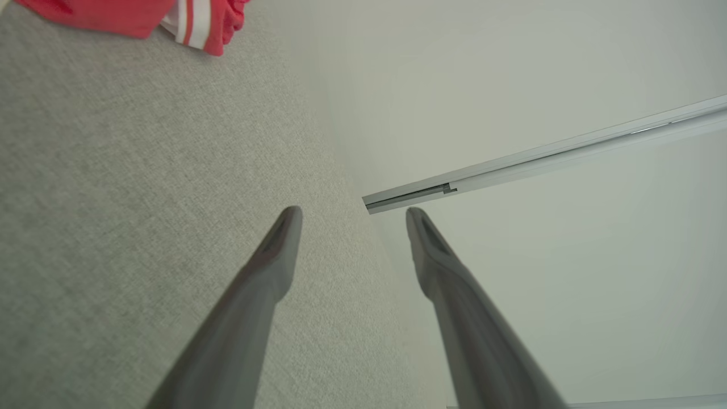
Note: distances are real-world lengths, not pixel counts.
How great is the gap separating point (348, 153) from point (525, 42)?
0.461 m

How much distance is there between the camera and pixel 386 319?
38.0 centimetres

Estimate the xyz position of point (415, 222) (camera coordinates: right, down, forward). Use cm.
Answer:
(1.8, 0.9, 9.4)

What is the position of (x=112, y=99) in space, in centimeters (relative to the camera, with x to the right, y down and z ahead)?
(-12.6, -4.9, 13.5)

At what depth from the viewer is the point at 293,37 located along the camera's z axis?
0.621m

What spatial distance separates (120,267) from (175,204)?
0.041 m

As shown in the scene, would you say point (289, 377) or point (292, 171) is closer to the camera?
point (289, 377)

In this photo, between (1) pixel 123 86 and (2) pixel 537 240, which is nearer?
(1) pixel 123 86

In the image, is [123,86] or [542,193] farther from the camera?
[542,193]

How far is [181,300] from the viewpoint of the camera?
14.3 cm

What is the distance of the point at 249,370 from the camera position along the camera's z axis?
0.061 meters

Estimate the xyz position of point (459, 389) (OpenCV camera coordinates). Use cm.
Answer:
(2.2, 4.3, 6.1)

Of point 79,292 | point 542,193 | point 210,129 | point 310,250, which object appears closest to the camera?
point 79,292

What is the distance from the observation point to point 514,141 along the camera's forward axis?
66.1 centimetres

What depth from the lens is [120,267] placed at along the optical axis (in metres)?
0.123

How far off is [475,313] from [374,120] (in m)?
0.657

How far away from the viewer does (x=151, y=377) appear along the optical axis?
0.401 ft

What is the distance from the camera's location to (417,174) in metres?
0.735

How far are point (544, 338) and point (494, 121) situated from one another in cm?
78.9

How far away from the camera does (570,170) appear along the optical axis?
0.675 metres

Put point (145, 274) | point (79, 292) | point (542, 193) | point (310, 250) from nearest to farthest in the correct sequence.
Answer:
point (79, 292), point (145, 274), point (310, 250), point (542, 193)

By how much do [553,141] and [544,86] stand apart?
0.132 m

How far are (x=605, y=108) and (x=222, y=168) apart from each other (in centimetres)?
78.1
